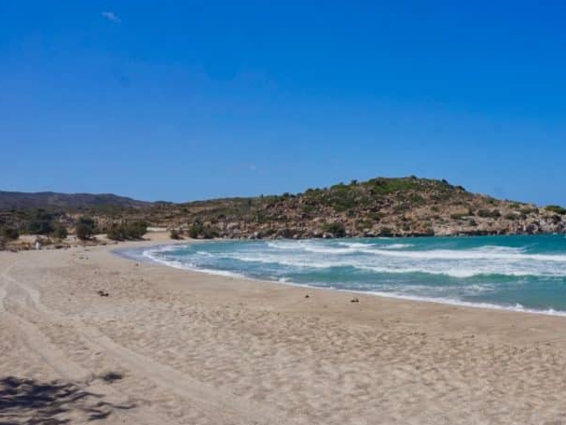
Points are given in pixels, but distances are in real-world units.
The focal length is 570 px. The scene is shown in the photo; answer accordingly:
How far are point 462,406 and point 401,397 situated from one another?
2.39 feet

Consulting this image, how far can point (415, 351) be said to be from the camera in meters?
9.13

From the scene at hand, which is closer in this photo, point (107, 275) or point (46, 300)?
point (46, 300)

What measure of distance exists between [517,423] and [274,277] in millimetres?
17626

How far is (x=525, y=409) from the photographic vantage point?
601 centimetres

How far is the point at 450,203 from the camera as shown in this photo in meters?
75.3

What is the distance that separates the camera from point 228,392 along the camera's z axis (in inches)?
269

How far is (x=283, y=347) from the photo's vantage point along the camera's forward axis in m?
9.66

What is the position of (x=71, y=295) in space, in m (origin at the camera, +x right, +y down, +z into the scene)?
(-5.68, 2.26, 16.65)

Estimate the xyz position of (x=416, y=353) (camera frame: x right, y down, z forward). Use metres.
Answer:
(2.13, 2.24, 8.98)

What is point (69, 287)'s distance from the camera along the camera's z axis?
62.1 ft

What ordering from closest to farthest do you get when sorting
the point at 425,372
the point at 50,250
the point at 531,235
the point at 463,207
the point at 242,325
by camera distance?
1. the point at 425,372
2. the point at 242,325
3. the point at 50,250
4. the point at 531,235
5. the point at 463,207

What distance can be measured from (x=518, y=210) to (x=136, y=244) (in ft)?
147

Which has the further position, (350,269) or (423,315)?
(350,269)

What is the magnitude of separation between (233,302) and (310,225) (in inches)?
2173

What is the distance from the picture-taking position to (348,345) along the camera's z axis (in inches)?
385

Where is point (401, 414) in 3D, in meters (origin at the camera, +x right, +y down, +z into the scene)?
(1.25, 2.12, 5.97)

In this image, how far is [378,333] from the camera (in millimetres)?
10824

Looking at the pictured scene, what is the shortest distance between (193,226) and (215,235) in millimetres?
3544

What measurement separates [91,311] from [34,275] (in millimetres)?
10925

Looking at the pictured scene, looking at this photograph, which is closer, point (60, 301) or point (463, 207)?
point (60, 301)

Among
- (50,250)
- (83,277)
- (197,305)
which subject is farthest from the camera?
(50,250)

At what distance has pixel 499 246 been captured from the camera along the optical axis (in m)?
40.6
